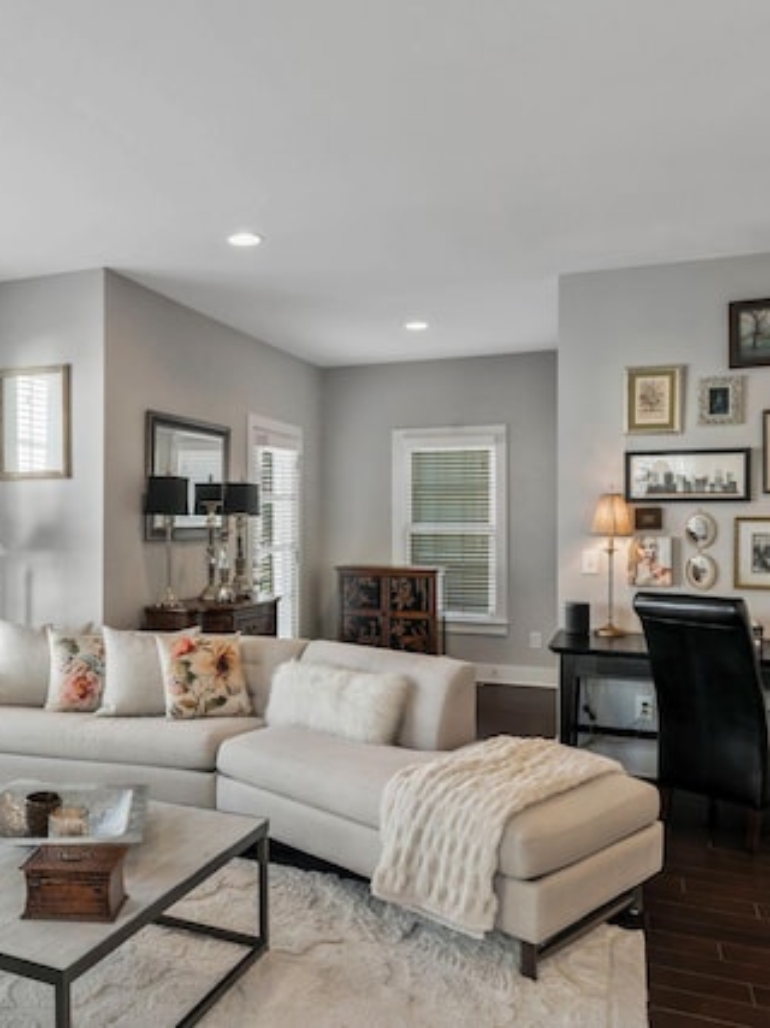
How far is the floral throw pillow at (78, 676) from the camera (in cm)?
410.9
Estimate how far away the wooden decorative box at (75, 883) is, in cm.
208.4
